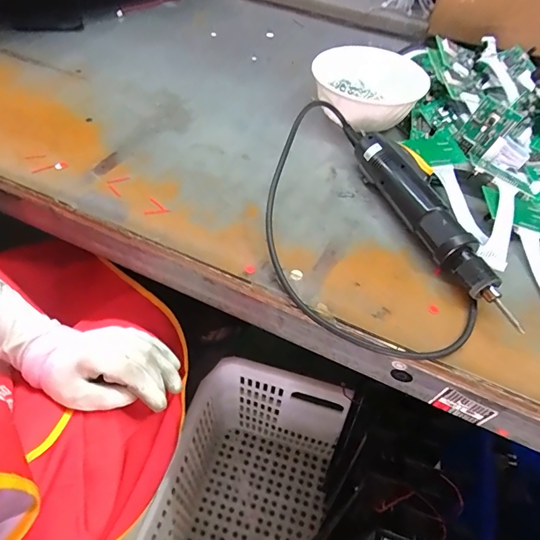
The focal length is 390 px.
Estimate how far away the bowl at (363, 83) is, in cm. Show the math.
Opposite edges: (316, 87), (430, 87)
Real size ~ 14.6 cm
Size in the image = 430 - 316 = 114 px
Distance = focal length * real size / size in the image = 390 * 14.6 / 114 = 49.9 cm
